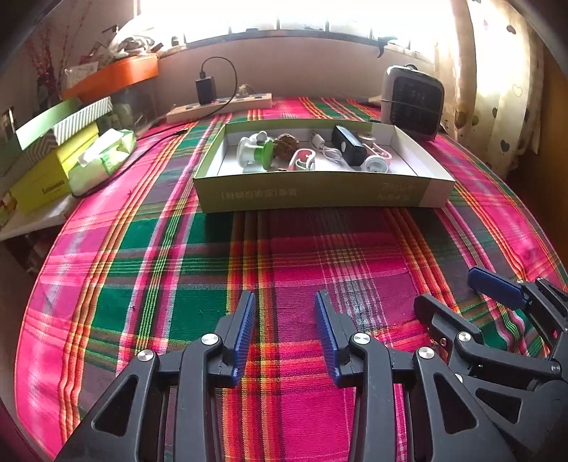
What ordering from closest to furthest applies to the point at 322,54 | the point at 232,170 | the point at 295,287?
1. the point at 295,287
2. the point at 232,170
3. the point at 322,54

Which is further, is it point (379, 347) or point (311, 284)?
point (311, 284)

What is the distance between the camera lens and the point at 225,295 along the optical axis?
0.430 ft

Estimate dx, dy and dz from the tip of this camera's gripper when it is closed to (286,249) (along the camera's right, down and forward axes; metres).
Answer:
(0.003, -0.028, 0.024)

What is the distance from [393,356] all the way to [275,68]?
2.215 ft

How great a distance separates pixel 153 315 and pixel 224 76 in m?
0.643

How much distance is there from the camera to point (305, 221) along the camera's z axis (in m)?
0.173

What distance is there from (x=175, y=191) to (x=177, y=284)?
0.392 ft

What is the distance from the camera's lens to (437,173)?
183 millimetres

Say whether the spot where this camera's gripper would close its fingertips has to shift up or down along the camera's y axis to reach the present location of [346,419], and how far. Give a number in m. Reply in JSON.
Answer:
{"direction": "down", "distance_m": 0.056}

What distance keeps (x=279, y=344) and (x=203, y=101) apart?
0.519m

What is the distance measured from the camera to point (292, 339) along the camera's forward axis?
0.366 feet

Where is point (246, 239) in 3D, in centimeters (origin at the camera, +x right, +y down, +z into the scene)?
(-2.7, 0.0, 16.2)

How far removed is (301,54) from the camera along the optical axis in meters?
0.450

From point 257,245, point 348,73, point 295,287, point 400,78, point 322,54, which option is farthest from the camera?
point 348,73

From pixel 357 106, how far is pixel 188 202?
1.674ft

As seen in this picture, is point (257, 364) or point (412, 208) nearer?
point (257, 364)

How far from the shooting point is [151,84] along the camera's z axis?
43.5 cm

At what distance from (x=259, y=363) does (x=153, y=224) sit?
0.154 meters

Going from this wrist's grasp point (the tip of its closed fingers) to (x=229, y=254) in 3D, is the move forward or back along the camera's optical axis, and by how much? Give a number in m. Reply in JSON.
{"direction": "forward", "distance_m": 0.022}

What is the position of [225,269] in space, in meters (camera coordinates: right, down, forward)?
(-0.039, 0.020, 0.144)

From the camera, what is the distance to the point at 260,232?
16.6cm

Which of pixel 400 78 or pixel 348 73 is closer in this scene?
pixel 400 78

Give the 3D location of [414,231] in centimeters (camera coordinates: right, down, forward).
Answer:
(11.2, -0.7, 16.3)

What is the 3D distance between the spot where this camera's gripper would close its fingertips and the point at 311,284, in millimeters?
20

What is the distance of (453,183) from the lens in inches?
6.26

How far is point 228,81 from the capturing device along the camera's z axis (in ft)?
1.636
